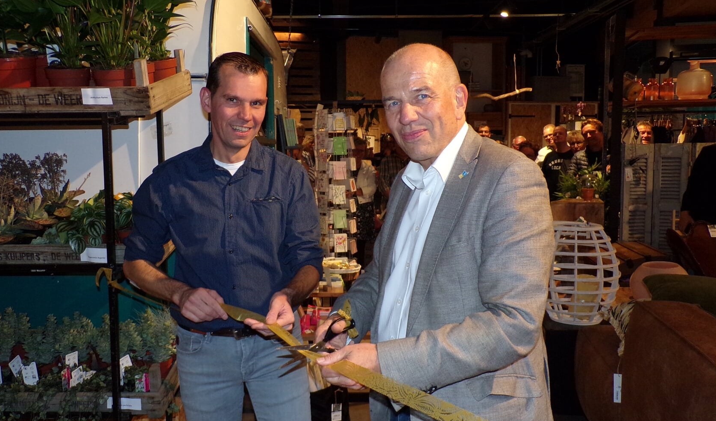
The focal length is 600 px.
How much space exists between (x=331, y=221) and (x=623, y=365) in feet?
10.3

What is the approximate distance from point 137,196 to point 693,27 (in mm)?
5873

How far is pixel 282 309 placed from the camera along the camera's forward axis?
2052 mm

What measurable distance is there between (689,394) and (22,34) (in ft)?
9.07

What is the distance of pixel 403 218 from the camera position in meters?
1.76

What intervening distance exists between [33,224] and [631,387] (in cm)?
258

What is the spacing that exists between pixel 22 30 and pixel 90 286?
4.43ft

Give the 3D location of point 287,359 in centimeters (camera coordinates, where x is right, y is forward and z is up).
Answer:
(-26, 223, -56)

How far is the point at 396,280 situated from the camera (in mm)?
1666

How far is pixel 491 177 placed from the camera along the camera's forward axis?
4.85ft

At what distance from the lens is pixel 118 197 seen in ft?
9.19

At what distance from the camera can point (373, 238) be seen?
681 centimetres

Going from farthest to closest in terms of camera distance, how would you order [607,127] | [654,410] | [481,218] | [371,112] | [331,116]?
[371,112] → [607,127] → [331,116] → [654,410] → [481,218]

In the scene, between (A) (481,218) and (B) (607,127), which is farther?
(B) (607,127)

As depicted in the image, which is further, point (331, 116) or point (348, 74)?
point (348, 74)

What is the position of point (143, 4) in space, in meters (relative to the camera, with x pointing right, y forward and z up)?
(-0.90, 2.52, 0.86)

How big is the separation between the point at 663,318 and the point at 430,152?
130 centimetres

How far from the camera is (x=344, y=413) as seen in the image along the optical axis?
3778 millimetres

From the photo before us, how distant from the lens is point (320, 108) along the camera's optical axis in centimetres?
560

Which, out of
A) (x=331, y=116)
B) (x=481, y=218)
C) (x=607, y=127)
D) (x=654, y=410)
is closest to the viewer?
(x=481, y=218)

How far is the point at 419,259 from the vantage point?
1.58 metres

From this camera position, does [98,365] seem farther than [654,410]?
Yes

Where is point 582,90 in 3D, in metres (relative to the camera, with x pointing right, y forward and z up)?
(4.69, 12.74, 2.50)
